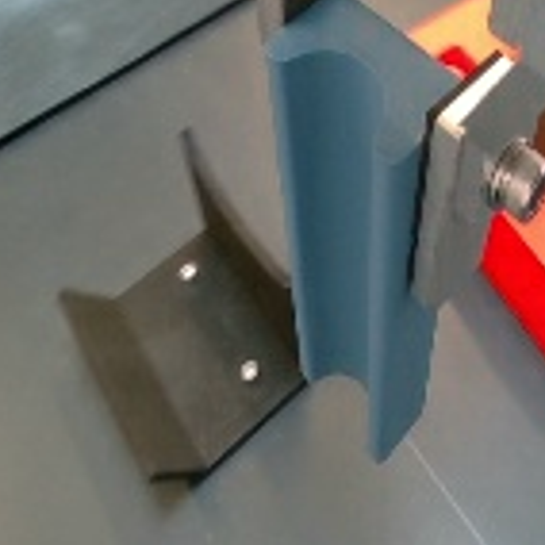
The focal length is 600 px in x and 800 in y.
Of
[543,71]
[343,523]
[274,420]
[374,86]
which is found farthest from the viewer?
[274,420]

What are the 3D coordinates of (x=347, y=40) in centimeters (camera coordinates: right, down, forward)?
(1.6, -3.7, 13.0)

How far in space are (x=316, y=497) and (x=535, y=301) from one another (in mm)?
158

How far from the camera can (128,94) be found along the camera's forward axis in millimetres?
527

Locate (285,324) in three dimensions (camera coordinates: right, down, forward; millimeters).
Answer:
(8, 23, 352)

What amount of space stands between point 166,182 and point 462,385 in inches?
9.80

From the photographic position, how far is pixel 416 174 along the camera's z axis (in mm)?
116

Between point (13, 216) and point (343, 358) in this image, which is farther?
point (13, 216)

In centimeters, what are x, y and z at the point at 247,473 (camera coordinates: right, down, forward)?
(-1.4, 8.8, 35.0)

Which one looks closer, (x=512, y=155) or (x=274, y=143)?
(x=512, y=155)

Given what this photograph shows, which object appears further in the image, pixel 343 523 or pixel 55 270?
pixel 55 270

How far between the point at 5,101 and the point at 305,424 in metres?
0.324

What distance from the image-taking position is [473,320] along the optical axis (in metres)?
0.378

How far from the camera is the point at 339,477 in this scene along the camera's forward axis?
340 millimetres

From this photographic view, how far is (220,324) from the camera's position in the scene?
394mm

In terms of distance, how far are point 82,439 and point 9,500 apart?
0.154 feet

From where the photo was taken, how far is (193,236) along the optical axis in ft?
1.449

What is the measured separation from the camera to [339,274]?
0.175 metres

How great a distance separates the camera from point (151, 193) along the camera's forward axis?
46.8cm

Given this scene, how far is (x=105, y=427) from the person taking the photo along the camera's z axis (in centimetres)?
37.7

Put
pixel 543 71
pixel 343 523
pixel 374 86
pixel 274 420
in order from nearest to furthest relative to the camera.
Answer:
pixel 543 71, pixel 374 86, pixel 343 523, pixel 274 420

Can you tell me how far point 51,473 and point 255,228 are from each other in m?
0.180

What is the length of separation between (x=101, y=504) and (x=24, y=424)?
71mm
